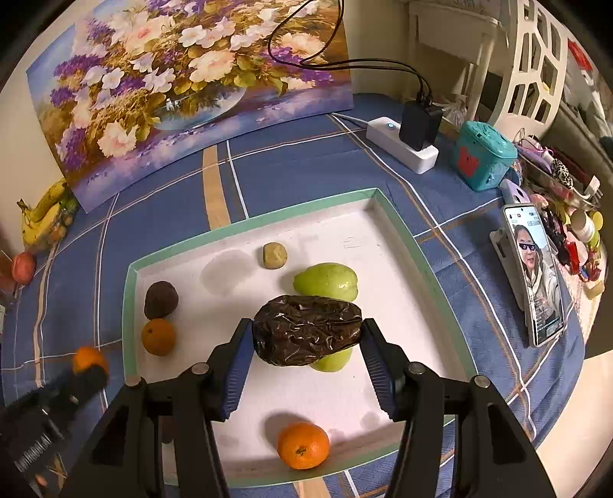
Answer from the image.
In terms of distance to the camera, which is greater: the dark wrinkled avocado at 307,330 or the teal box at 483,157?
teal box

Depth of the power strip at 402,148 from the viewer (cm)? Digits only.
28.1

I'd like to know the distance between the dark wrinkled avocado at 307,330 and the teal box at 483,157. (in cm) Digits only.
31.5

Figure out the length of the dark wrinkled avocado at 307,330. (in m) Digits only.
0.051

